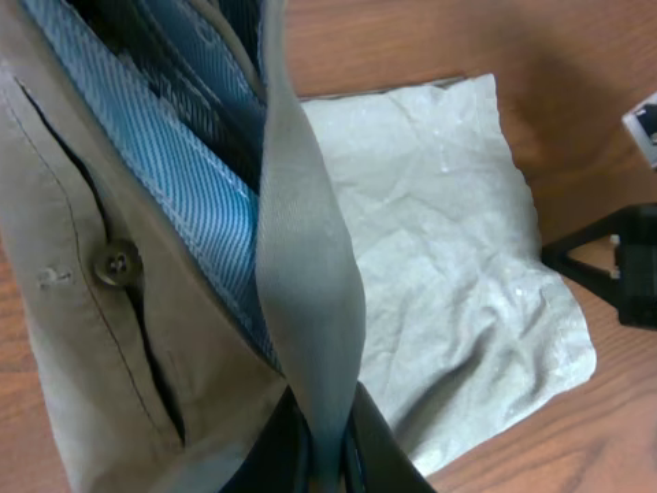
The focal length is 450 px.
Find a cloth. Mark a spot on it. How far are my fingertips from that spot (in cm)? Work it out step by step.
Where the fingertips would meet: pixel (321, 404), depth ≈ 9.5 cm
Cloth: pixel (479, 348), depth ≈ 31.1 cm
Forward = object depth - fingertip depth = 31.1 - 9.5 = 21.6 cm
Right of the fingertips ≈ 10.9 cm
Down from the fingertips ≈ 3.7 cm
Distance = √(forward² + right² + down²) = √(21.6² + 10.9² + 3.7²) = 24.5 cm
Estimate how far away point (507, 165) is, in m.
0.354
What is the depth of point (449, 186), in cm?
33.5
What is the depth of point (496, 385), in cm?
30.2
